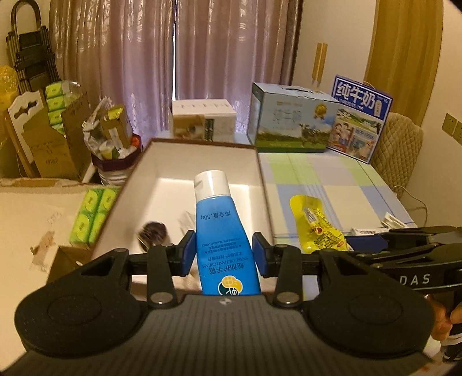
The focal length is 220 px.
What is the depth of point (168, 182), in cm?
50.8
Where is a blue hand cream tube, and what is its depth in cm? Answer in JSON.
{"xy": [219, 226], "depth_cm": 13.6}
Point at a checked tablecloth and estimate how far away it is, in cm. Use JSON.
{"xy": [332, 179], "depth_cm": 57.5}
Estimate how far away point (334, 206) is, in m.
0.489
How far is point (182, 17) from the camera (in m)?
1.030
